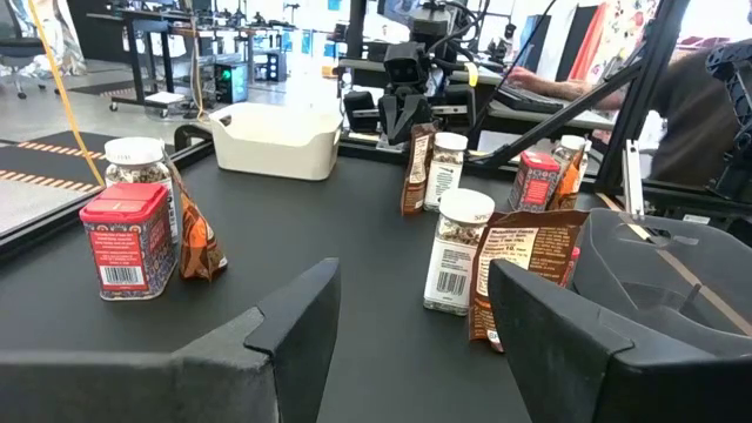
the brown packet located at (550, 249) side relative to gripper (left/right):
Right
the seasoning jar located at (456, 254) left or right of hand:
Right
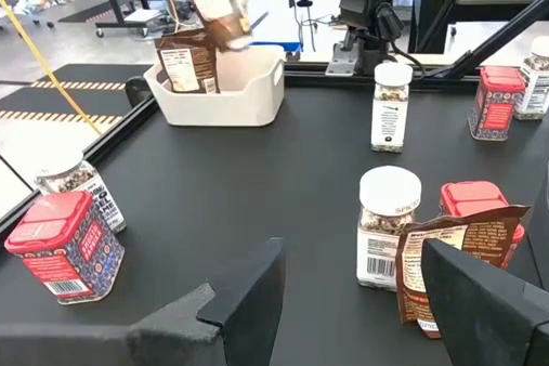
the brown packet located at (476, 238) side relative to gripper (left/right):
Right
the white-lidded jar located at (388, 225) left or right of hand:
Right
